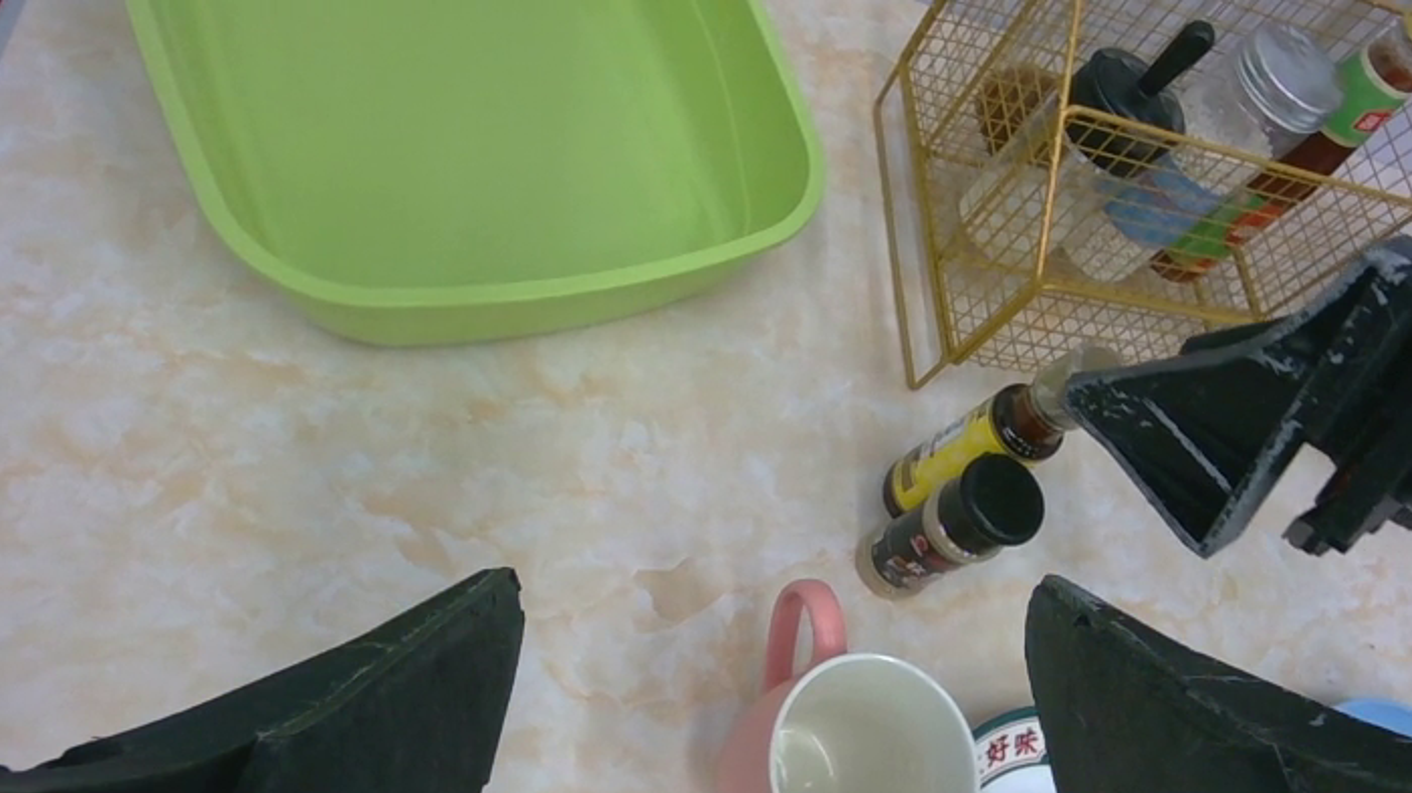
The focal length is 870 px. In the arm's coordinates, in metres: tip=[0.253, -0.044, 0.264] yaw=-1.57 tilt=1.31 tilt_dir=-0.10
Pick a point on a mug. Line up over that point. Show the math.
Mug: at (848, 791)
Where the gripper would land: (563, 760)
Offset right in the image: about 0.119 m
Offset up in the image: about -0.011 m
Image right, in the arm's axes = (cos(yaw), sin(yaw)) = (cos(-1.57), sin(-1.57)) = (0.001, -1.000)
Image up, in the arm's axes = (-sin(yaw), cos(yaw)) = (1.000, 0.001)
Move = offset right * image right + offset up * image up = 0.119 * (0.001, -1.000) + (-0.011) * (1.000, 0.001) = (-0.011, -0.119) m
New position = tip + move = (0.253, -0.044) + (-0.011, -0.119) = (0.242, -0.163) m
Distance to move = sqrt((-0.011)^2 + (-0.119)^2) = 0.120 m
Lined up already (within 0.02 m)? 0.120 >= 0.02, so no
